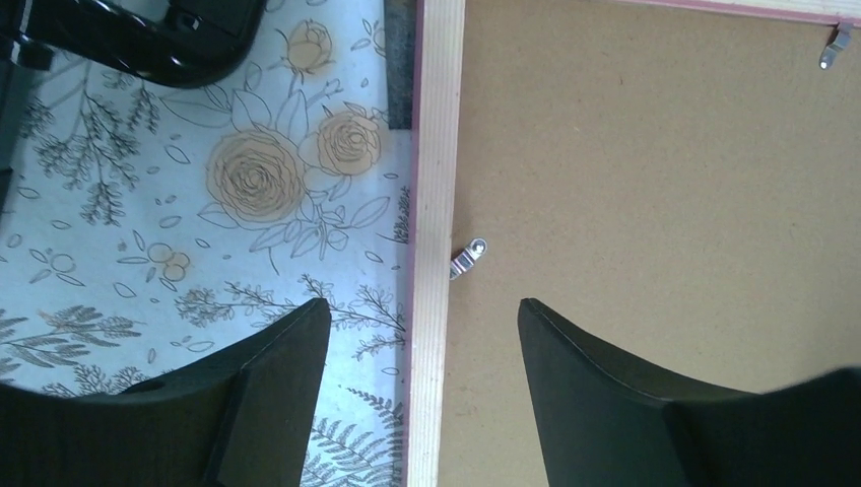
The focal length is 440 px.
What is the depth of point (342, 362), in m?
0.209
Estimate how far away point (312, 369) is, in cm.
12.5
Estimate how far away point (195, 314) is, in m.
0.191
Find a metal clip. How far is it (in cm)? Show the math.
Pixel: (468, 258)
Edge pixels: (450, 275), (484, 240)
Span in the image = sqrt((484 - 450)^2 + (275 - 240)^2) = 49 px
Physical span: about 2.3 cm
Depth = focal length * physical span / span in the image = 440 * 2.3 / 49 = 20.7 cm
